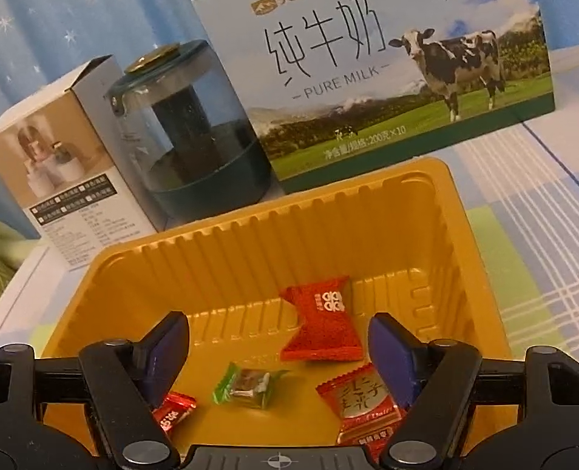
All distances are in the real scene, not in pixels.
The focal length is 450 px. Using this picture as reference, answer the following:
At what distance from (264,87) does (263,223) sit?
5.05 inches

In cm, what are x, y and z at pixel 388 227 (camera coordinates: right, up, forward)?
(6.3, 0.4, 28.3)

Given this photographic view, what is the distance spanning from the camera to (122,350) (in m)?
0.093

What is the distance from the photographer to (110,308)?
0.322 meters

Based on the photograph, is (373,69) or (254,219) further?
(373,69)

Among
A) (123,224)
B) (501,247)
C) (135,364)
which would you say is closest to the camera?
(135,364)

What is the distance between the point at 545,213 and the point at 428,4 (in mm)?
181

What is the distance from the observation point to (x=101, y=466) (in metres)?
0.056

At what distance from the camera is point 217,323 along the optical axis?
32.7cm

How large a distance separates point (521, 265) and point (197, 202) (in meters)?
0.273

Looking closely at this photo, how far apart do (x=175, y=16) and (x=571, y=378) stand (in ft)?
2.297

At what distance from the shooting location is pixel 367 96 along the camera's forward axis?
36.0 cm

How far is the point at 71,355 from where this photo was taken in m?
0.275

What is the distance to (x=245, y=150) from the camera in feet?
1.304

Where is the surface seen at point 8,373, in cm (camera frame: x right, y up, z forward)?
(-5.6, -2.9, 7.5)

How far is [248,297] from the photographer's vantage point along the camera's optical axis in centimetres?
32.6

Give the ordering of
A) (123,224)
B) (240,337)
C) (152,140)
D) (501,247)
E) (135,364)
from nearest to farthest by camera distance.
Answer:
(135,364) → (501,247) → (240,337) → (152,140) → (123,224)

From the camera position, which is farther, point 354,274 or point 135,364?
point 354,274

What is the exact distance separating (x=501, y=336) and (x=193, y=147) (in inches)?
12.82

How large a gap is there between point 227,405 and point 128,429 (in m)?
0.214

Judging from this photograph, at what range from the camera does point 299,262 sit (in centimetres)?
30.5

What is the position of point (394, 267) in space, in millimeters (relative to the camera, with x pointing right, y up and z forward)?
(69, -22, 295)

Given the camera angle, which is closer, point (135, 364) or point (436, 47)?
point (135, 364)
